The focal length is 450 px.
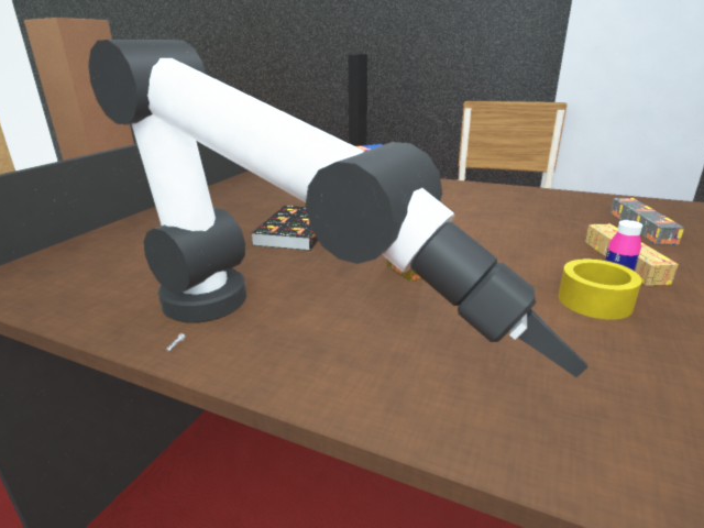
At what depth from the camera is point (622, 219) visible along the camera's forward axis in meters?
1.01

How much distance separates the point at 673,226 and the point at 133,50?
956 millimetres

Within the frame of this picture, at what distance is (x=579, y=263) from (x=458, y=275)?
1.292 ft

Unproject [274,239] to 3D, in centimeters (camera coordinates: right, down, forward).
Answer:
(-15.5, -4.9, 89.8)

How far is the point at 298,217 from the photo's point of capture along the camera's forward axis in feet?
3.24

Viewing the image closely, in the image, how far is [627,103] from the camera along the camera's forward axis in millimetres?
1868

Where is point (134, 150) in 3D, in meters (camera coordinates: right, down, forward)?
(-0.521, -0.273, 1.073)

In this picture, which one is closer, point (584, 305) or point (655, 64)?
point (584, 305)

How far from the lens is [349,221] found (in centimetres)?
42.3

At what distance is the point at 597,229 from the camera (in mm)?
872

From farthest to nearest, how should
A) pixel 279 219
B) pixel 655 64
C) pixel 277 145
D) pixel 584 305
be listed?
pixel 655 64
pixel 279 219
pixel 584 305
pixel 277 145

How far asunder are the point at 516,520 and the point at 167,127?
1.908 feet

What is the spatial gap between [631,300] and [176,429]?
1265mm

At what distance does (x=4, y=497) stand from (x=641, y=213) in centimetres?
170.9

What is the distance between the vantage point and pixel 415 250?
416mm

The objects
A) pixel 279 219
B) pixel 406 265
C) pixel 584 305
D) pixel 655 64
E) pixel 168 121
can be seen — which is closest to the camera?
pixel 406 265

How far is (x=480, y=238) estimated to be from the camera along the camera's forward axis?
36.87 inches

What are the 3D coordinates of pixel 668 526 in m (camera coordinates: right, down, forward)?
(0.255, 0.212, 0.374)

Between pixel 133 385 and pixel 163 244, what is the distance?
0.74m

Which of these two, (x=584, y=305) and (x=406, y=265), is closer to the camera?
(x=406, y=265)

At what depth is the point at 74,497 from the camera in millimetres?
1075

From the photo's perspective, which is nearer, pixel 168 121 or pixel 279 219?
pixel 168 121

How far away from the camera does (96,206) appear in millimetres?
1003
